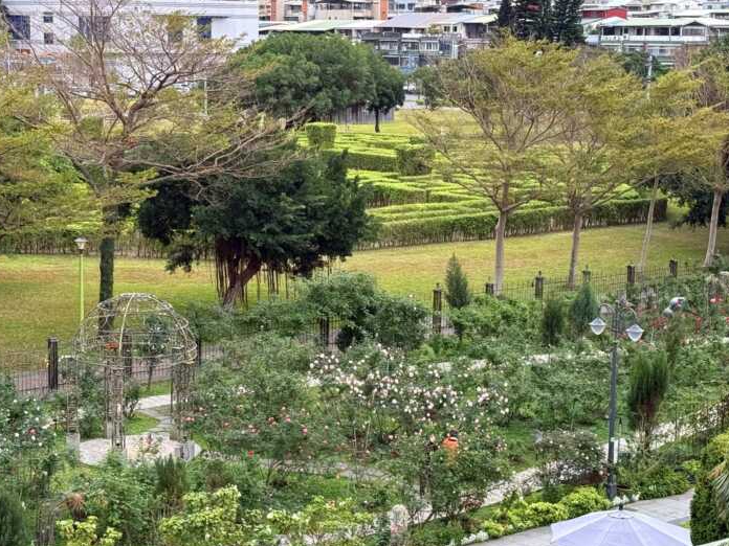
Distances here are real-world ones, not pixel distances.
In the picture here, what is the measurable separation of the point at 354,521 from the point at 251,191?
14300 mm

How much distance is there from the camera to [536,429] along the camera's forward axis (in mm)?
21356

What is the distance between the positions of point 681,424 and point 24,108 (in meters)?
13.2

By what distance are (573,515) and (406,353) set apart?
7809mm

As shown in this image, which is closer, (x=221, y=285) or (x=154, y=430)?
(x=154, y=430)

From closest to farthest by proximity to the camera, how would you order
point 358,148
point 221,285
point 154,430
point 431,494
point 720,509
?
point 720,509 < point 431,494 < point 154,430 < point 221,285 < point 358,148

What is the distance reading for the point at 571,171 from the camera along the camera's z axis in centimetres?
3175

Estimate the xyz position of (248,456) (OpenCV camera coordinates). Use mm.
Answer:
(-1518, 2410, 17254)

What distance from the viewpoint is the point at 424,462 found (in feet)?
55.0

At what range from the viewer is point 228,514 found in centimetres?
1409

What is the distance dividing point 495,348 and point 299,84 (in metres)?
44.4

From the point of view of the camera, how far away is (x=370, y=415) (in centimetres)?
1887

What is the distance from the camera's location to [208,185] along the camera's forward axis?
28379mm

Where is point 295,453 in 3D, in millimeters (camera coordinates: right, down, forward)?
(-913, 2406, 17522)

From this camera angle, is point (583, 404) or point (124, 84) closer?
point (583, 404)

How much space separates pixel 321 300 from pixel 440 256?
13729 millimetres

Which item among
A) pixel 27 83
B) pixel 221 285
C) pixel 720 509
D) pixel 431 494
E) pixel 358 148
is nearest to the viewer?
pixel 720 509

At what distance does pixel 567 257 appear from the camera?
3941cm

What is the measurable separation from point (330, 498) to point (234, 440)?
1.57 metres

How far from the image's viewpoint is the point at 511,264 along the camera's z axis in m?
38.0

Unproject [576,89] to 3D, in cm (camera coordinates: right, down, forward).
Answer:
(507, -439, 3145)

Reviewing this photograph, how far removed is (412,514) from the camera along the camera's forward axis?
16205 mm

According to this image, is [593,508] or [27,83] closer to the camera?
[593,508]
